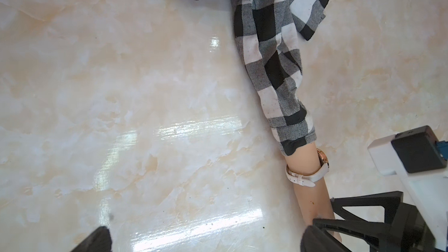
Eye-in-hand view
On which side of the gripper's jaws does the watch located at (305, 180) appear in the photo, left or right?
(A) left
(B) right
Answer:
(B) right
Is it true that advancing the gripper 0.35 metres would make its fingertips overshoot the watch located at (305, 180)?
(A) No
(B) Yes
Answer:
(B) Yes
